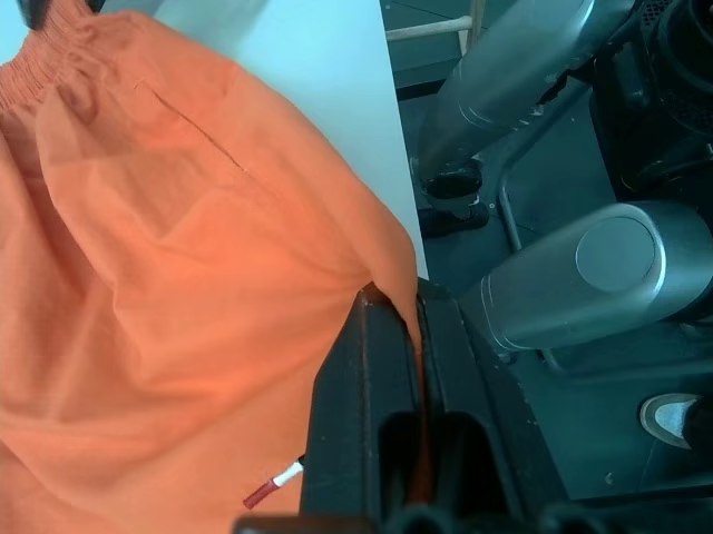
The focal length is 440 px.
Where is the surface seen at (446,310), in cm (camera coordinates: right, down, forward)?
(1.6, 0.8, 7.7)

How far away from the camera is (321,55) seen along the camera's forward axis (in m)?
0.245

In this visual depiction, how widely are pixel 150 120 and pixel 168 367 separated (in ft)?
0.329

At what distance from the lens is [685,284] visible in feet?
0.976

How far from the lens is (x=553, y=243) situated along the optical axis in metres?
0.376

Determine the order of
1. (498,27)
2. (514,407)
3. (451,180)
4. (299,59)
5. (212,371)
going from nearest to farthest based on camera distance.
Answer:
1. (514,407)
2. (212,371)
3. (299,59)
4. (498,27)
5. (451,180)

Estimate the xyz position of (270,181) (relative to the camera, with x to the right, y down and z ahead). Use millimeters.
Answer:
(-24, -24, 124)

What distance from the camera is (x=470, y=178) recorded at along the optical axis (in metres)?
0.695

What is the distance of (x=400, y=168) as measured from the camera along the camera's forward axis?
208 millimetres

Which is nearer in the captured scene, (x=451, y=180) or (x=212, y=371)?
(x=212, y=371)

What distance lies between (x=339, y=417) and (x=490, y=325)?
43.1 centimetres

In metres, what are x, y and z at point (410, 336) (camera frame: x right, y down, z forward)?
(0.009, 0.012, 0.073)

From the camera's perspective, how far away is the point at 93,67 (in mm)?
197

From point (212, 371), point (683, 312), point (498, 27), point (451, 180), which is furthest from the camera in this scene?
point (451, 180)

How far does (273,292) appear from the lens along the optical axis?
118 millimetres

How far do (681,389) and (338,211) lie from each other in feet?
3.567

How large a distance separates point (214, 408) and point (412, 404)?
0.241ft

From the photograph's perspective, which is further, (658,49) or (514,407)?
(658,49)

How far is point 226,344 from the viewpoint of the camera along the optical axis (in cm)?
11.9

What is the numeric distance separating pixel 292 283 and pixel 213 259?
29 mm

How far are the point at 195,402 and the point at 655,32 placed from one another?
33.6cm

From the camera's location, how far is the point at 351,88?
0.769 ft

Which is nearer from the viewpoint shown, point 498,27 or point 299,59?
point 299,59
